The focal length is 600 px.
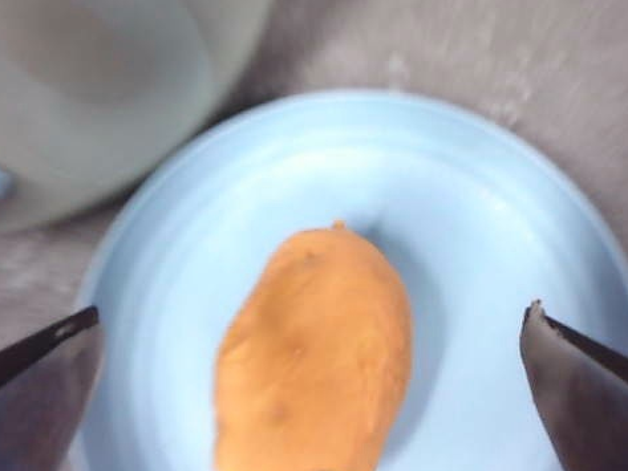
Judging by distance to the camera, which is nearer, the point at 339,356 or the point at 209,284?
the point at 339,356

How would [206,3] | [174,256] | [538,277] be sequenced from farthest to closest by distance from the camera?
1. [174,256]
2. [538,277]
3. [206,3]

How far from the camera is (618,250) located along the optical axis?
0.21 metres

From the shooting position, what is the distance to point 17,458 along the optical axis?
0.231 ft

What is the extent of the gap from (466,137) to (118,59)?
0.13 metres

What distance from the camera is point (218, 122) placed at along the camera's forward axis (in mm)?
266

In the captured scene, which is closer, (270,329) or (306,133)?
(270,329)

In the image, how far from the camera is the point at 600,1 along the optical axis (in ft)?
0.85

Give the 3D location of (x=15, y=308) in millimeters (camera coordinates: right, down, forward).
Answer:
(-128, 31, 260)

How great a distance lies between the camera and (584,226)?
21.4 cm

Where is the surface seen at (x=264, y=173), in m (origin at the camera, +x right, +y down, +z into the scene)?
(-0.021, -0.026, 0.250)

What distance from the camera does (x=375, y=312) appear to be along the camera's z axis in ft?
0.60

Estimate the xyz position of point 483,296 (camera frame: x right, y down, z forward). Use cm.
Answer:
(6.5, 2.3, 22.9)

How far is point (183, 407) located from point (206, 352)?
0.072 feet

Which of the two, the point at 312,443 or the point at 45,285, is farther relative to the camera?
the point at 45,285

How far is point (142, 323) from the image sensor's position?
242mm

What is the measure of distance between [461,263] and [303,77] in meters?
0.11

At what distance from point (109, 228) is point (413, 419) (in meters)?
0.15

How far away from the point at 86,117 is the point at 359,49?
5.14 inches

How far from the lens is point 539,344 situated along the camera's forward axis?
105mm

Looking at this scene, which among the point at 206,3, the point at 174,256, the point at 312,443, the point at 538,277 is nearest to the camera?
the point at 312,443

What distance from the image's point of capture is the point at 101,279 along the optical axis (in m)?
0.23

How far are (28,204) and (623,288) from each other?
0.21 meters
